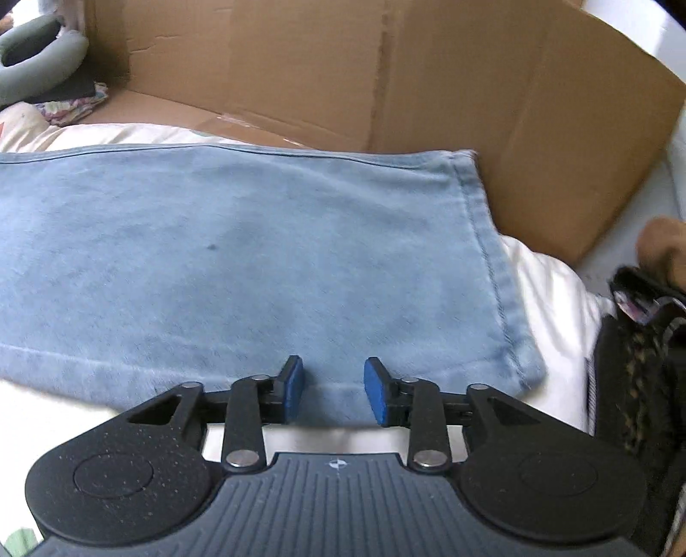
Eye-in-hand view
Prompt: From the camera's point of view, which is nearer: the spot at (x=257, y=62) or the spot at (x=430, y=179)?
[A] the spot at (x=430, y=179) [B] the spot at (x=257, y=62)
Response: [A] the spot at (x=430, y=179)

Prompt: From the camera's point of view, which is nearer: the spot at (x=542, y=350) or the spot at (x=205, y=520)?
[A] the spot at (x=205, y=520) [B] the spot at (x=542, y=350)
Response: [A] the spot at (x=205, y=520)

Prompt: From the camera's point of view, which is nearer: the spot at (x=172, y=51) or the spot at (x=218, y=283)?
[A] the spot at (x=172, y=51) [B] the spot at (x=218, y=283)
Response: [B] the spot at (x=218, y=283)

